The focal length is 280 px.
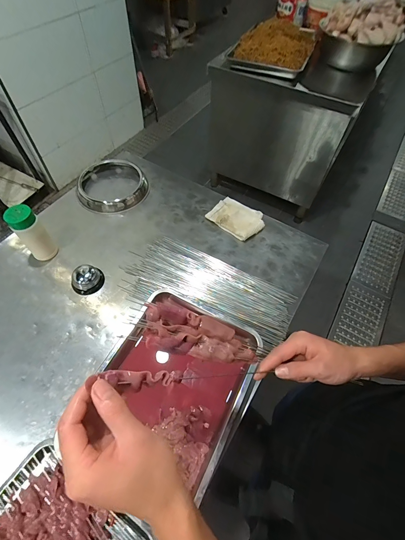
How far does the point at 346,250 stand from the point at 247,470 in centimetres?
138.7

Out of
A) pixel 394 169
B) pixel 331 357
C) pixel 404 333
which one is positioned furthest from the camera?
pixel 394 169

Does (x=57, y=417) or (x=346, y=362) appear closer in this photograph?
(x=346, y=362)

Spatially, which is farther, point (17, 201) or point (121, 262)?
point (17, 201)

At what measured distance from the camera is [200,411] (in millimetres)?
569

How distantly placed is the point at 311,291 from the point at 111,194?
49.74 inches

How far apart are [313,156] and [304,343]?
141.1cm

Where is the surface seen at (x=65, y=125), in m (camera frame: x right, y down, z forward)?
(-0.913, -0.970, 1.854)

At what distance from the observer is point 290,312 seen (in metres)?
0.703

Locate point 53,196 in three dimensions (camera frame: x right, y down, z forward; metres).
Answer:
(-1.066, -0.523, 1.984)

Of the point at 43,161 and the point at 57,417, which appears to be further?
the point at 43,161

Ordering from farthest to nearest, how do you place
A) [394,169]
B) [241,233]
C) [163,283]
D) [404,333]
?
1. [394,169]
2. [404,333]
3. [241,233]
4. [163,283]

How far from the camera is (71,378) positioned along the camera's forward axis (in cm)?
60.5

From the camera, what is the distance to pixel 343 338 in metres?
1.493

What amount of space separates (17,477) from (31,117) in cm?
184.0

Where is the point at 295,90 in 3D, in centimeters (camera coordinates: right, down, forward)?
(45.3, -87.0, 134.3)

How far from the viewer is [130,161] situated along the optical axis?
97.9 centimetres

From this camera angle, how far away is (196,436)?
546 millimetres

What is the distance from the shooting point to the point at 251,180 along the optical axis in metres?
1.851

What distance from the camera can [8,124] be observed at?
5.236 ft

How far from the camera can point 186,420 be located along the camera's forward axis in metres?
0.559

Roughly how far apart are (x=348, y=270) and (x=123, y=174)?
1.452 metres

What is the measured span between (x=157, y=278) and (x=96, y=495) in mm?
544
